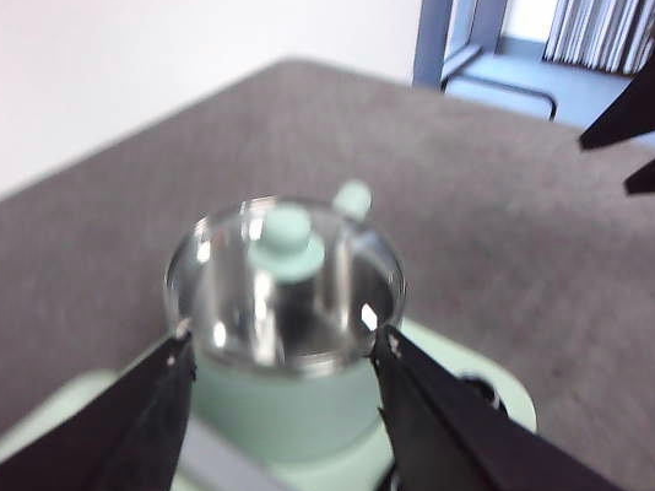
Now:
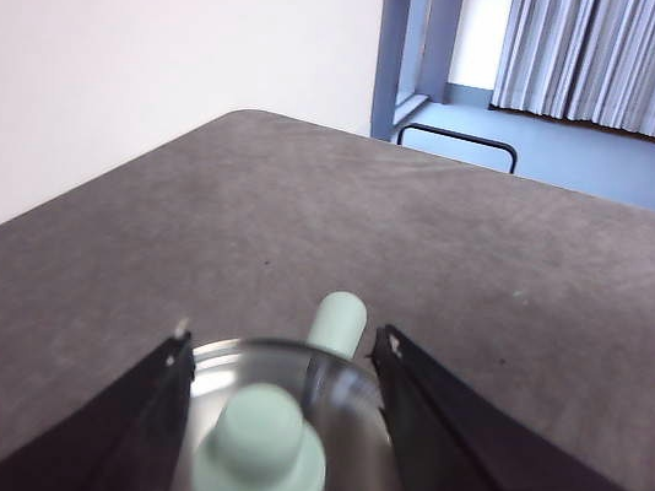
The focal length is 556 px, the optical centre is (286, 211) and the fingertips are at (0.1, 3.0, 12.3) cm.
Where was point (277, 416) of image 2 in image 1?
[295, 221]
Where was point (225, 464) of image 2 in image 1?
[265, 246]
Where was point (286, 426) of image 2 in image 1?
[299, 226]
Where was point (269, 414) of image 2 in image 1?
[290, 219]
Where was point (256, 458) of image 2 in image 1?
[282, 239]
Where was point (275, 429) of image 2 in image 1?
[293, 226]
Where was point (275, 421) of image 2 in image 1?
[293, 223]
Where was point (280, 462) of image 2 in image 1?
[296, 243]
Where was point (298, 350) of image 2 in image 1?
[320, 207]
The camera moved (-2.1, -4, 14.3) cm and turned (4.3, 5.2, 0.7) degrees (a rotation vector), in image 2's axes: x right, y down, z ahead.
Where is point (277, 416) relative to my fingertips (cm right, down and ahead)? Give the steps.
Same point in image 1: (295, 221)
Lens distortion: small
Without the rotation = (295, 221) rotated by (-4.3, -5.2, -0.7) degrees = (245, 263)
Disparity in y = 263 - 416 = -153 px
Pixels from centre = 263 - 211 = 52 px
Depth = (focal length × move down - pixels from centre × move ahead) / disparity = (556 × (-4) - 52 × 14.3) / (-153) = (-2224 - 743.6) / (-153) = -2967.6 / (-153) = 19.4 cm
Right of the camera = (x - centre x) × depth / focal length = (277 - 286) × 19.4 / 556 = -0.3 cm
Down from the camera = (y - centre y) × depth / focal length = (416 - 211) × 19.4 / 556 = 7.2 cm
From the fingertips = (right, down, depth) - fingertips = (-0.3, 7.2, 19.4) - (0.1, 3.0, 12.3) = (-0.4, 4.2, 7.1) cm
Would the fingertips close on that exact spot? no
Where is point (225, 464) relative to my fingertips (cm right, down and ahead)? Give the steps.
Same point in image 1: (265, 246)
Lens distortion: small
Without the rotation = (265, 246) rotated by (-4.3, -5.2, -0.7) degrees = (214, 289)
Disparity in y = 289 - 464 = -175 px
Pixels from centre = 289 - 211 = 78 px
Depth = (focal length × move down - pixels from centre × move ahead) / disparity = (556 × (-4) - 78 × 14.3) / (-175) = (-2224 - 1115.4) / (-175) = -3339.4 / (-175) = 19.1 cm
Right of the camera = (x - centre x) × depth / focal length = (225 - 286) × 19.1 / 556 = -2.1 cm
Down from the camera = (y - centre y) × depth / focal length = (464 - 211) × 19.1 / 556 = 8.7 cm
From the fingertips = (right, down, depth) - fingertips = (-2.1, 8.7, 19.1) - (0.1, 3.0, 12.3) = (-2.2, 5.7, 6.8) cm
Would the fingertips close on that exact spot? no
